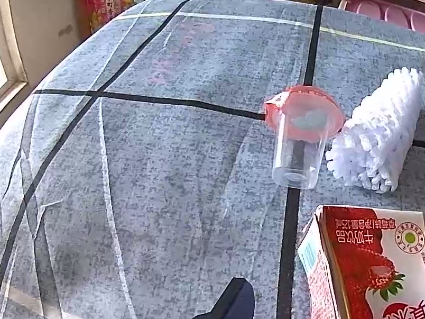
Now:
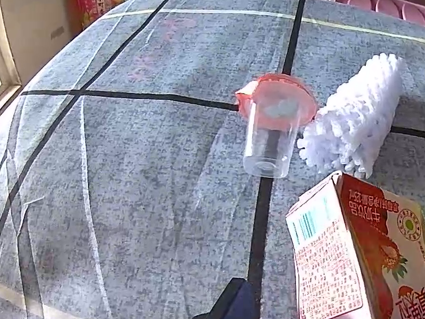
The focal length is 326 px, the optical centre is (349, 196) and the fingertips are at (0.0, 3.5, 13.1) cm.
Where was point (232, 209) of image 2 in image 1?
[261, 218]
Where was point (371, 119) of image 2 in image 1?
[396, 133]
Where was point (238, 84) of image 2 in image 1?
[261, 93]
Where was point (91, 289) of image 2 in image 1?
[115, 297]
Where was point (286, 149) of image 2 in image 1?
[314, 161]
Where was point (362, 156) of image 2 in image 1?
[388, 170]
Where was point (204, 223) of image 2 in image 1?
[233, 232]
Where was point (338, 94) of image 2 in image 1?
[363, 107]
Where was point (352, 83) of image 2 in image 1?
[375, 97]
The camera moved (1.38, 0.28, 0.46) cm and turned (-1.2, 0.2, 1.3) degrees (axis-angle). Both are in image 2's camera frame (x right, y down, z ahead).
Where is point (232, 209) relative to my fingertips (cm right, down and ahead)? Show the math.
Same point in image 1: (261, 218)
Lens distortion: too large to triangulate
Depth by eye ~ 15.7 cm
Right of the camera ~ -5.9 cm
Down from the camera ~ 0.7 cm
Offset = (right, down, depth) - fingertips = (-5.9, 0.7, 15.7) - (0.0, 3.5, 13.1) = (-5.9, -2.8, 2.6) cm
Between the fingers? no
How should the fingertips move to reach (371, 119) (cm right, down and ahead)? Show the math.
Same point in image 1: (396, 133)
Lens distortion: small
With the camera's turn undone = (396, 133) rotated by (1.2, -0.2, -1.3) degrees = (394, 125)
Disparity in x = 394 - 371 = 23 px
Pixels from centre = 394 - 349 = 45 px
Depth = (focal length * move right - pixels from centre * move ahead) / disparity = (326 * 1.38 - 45 * 0.46) / 23 = (449.88 - 20.7) / 23 = 429.18 / 23 = 18.7 cm
Right of the camera = (x - centre x) * depth / focal length = (371 - 349) * 18.7 / 326 = 1.3 cm
Down from the camera = (y - centre y) * depth / focal length = (119 - 196) * 18.7 / 326 = -4.4 cm
Offset = (right, down, depth) - fingertips = (1.3, -4.4, 18.7) - (0.0, 3.5, 13.1) = (1.3, -7.9, 5.6) cm
Between the fingers? no
